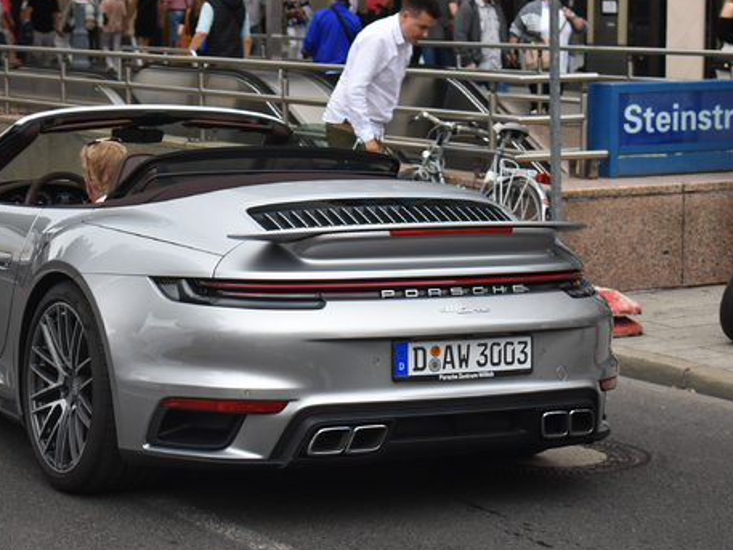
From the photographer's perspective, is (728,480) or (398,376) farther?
(728,480)

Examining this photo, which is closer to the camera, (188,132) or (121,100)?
(188,132)

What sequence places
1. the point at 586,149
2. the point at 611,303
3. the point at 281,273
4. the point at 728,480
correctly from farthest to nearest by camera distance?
the point at 586,149 → the point at 611,303 → the point at 728,480 → the point at 281,273

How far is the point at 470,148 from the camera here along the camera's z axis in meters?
10.4

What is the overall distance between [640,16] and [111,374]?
18.6 meters

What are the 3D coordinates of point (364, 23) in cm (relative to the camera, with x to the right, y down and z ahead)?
(-3, -482, 2783)

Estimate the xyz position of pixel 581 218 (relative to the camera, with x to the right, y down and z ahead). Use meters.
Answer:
(1.39, -0.36, 9.50)

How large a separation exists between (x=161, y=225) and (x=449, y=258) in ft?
3.19

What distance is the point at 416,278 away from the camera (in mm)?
4632

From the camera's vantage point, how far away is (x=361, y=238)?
4.58 metres

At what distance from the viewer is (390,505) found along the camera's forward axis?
197 inches

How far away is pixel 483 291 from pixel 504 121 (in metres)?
5.65

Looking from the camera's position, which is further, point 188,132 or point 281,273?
point 188,132

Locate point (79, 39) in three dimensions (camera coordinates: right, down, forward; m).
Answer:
(-4.71, -3.87, 23.69)

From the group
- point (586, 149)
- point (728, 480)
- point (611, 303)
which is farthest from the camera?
point (586, 149)

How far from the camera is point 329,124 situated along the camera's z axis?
9412mm

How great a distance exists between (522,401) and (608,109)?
5629 millimetres

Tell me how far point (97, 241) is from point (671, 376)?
3481mm

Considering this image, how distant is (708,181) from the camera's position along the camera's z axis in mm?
9987

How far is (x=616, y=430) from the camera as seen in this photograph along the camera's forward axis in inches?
250

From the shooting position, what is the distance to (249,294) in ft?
14.8

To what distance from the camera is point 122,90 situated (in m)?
14.4

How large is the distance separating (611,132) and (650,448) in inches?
170
